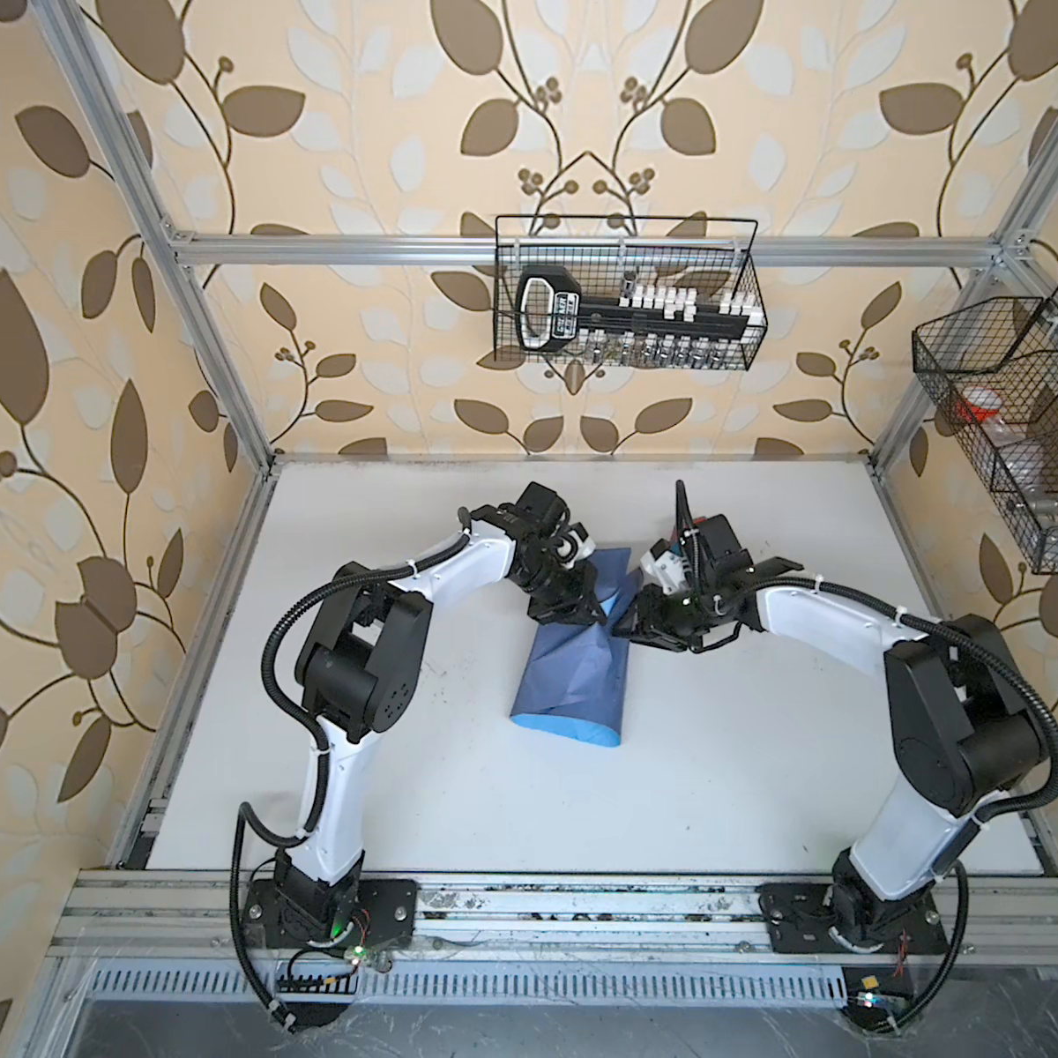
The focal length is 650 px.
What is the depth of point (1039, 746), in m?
0.49
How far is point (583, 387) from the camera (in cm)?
114.1
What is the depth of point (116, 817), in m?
0.86
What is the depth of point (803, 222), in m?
0.91
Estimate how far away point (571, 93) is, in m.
0.80
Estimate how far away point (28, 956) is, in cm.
72.6
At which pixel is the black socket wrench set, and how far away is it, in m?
(647, 325), 0.847 m
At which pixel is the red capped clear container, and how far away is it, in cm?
(979, 403), 82.1 cm
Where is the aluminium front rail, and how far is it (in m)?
(108, 917), 0.764 m
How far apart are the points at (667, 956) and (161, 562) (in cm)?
84.6
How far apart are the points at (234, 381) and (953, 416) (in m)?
1.10
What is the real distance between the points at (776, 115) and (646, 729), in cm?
81.4
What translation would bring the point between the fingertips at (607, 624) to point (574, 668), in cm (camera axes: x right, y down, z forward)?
-5.0, 5.0, -5.6
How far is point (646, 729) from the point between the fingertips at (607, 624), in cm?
15.3
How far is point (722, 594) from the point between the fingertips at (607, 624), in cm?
24.8
